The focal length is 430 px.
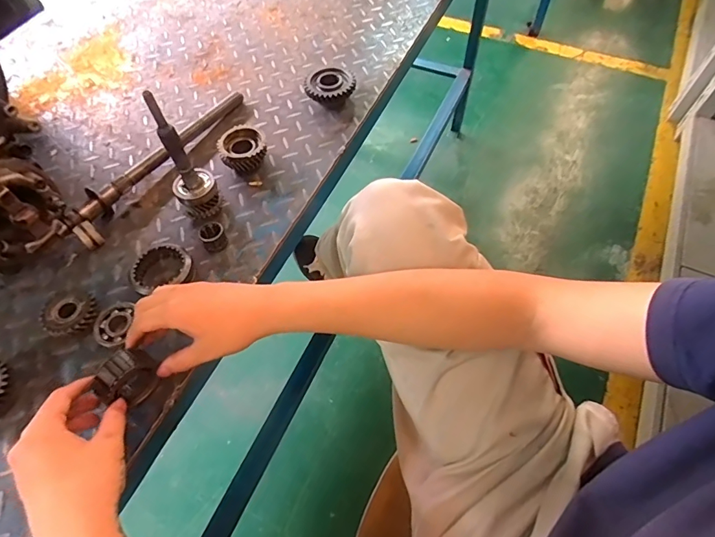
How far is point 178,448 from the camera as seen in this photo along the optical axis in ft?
3.297

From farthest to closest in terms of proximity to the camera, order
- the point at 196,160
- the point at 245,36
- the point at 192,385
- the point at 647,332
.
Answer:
the point at 245,36, the point at 196,160, the point at 192,385, the point at 647,332

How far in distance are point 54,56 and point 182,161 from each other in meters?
0.499

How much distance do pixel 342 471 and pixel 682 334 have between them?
877 millimetres

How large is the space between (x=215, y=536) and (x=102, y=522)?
19.88 inches

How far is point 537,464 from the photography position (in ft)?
1.482

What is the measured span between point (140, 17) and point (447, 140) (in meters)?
1.011

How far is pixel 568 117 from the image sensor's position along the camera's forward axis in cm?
147.3

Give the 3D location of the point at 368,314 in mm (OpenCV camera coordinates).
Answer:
(11, 44, 406)

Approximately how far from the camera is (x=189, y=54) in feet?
2.497

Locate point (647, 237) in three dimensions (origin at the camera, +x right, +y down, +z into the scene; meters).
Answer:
(0.863, -0.091, 1.284)

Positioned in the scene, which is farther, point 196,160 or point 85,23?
point 85,23

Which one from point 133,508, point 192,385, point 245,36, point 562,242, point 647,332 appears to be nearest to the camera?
point 647,332

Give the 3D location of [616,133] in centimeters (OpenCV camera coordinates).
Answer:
(87.3, -45.2, 145.4)

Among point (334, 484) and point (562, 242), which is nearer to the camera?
point (334, 484)

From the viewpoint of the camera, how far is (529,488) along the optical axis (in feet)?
1.450

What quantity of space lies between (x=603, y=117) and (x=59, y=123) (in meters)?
1.578

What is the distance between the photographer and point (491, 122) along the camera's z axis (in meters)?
1.604

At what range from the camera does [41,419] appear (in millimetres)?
335

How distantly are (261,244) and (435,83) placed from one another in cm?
126.3

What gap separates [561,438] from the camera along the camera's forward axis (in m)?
0.461

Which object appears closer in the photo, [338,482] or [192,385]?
[192,385]

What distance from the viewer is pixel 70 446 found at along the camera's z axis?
332mm
